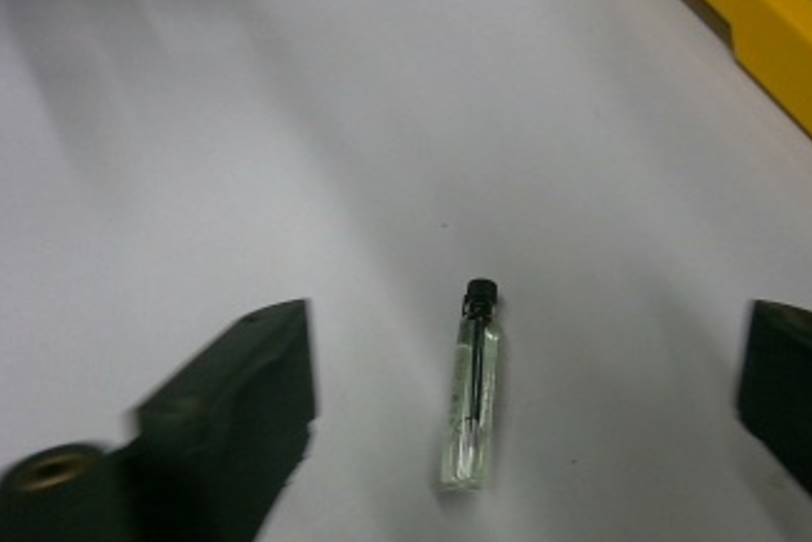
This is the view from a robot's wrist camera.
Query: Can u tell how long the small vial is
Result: 5.3 centimeters
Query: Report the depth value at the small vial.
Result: 13.1 centimeters
